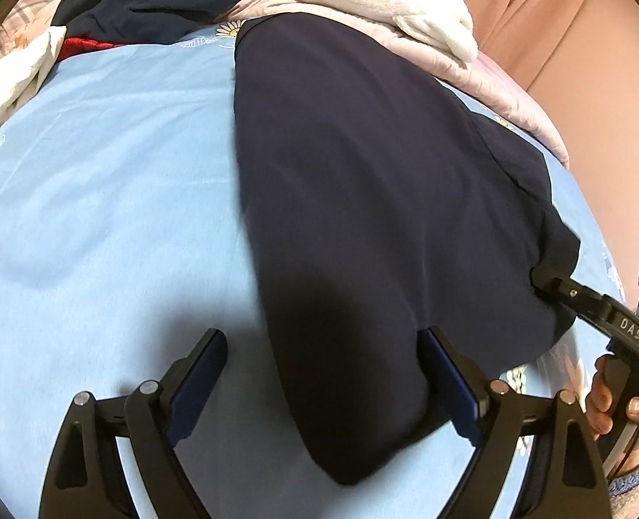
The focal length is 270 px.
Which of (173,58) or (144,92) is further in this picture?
(173,58)

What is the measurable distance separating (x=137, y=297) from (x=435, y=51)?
1.881ft

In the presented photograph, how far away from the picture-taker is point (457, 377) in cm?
7.3

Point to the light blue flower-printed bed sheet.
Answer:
[106,171]

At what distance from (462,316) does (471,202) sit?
7.4 centimetres

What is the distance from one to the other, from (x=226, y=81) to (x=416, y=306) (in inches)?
10.08

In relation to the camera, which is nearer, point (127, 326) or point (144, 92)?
point (127, 326)

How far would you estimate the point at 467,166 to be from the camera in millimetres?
157

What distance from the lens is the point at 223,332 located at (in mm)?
110

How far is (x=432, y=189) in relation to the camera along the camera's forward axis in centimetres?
14.2

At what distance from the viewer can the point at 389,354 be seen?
0.310 ft

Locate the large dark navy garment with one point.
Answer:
(368,219)

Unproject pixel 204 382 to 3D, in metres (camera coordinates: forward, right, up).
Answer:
(0.082, -0.041, -0.044)

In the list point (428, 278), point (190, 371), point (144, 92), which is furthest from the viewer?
point (144, 92)

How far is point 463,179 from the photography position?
15.3 cm

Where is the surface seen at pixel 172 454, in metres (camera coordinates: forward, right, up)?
(0.043, -0.035, -0.045)

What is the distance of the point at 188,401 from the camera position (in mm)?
68

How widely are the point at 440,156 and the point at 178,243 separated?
16.2 cm

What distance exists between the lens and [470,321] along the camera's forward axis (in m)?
0.13
